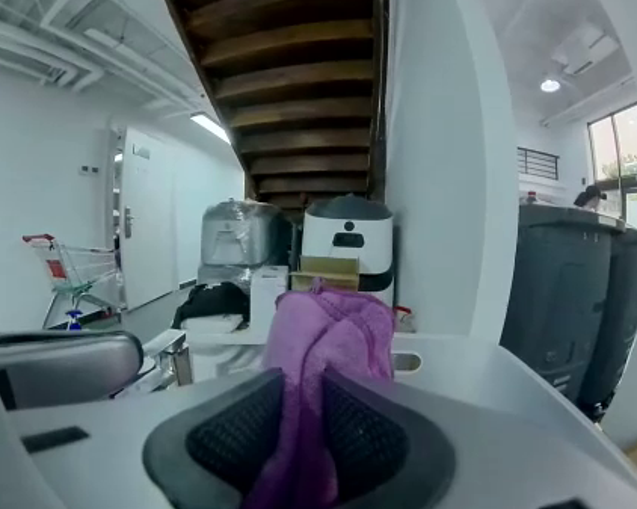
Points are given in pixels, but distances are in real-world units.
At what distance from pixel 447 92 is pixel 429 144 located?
253mm

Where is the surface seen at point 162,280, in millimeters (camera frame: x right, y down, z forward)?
(-2012, 329, 2557)

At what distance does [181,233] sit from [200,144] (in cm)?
147.9

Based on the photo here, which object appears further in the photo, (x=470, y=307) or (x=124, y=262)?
(x=124, y=262)

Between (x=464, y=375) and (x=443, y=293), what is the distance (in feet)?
1.685

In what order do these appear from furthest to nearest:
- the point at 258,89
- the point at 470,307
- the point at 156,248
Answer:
the point at 156,248 > the point at 258,89 > the point at 470,307

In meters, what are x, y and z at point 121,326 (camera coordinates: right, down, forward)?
(-1.835, 0.678, 1.647)

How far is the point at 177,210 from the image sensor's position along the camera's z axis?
2839 mm

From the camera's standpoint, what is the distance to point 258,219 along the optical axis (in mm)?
1431

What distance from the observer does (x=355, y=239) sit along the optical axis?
1.192 meters

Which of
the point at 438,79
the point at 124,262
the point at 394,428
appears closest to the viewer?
the point at 394,428

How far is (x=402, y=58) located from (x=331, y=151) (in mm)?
1002

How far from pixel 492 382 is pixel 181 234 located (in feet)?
11.614

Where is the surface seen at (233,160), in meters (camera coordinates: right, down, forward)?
(-1.689, -1.882, 4.188)

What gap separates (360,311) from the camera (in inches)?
4.83

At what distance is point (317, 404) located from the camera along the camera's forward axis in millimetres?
98

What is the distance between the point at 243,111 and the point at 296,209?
1.169 meters

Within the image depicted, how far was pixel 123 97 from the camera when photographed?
1.687 meters

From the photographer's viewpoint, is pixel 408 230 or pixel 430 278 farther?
pixel 408 230

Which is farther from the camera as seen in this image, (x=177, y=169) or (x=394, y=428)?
(x=177, y=169)

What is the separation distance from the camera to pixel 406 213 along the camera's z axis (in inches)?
50.50

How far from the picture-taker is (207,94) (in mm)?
1401

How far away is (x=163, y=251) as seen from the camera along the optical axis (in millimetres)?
2587
